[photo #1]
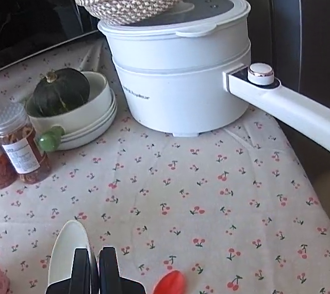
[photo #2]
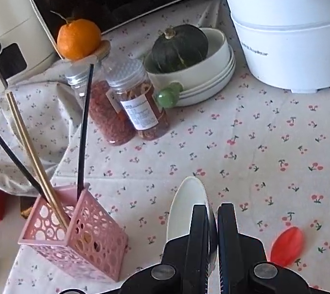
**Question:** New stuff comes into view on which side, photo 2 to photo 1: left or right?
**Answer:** right

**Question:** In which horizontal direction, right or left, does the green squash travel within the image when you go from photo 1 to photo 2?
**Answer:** right

